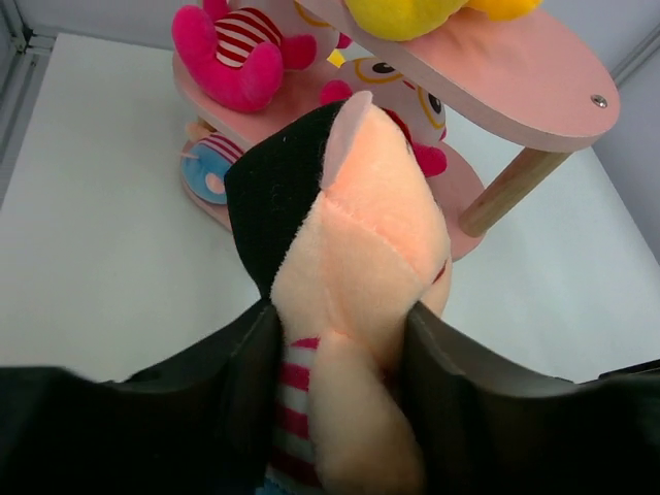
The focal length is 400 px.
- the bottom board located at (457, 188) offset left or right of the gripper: right by 13.1 cm
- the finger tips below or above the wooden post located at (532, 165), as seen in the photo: below
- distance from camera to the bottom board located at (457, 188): 44.4 cm
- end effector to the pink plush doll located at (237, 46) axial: 29.8 cm
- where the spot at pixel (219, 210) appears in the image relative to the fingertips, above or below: above
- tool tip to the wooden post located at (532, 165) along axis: 18.4 cm
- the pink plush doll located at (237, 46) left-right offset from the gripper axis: left by 9.4 cm
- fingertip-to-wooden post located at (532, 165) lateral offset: right by 15.9 cm
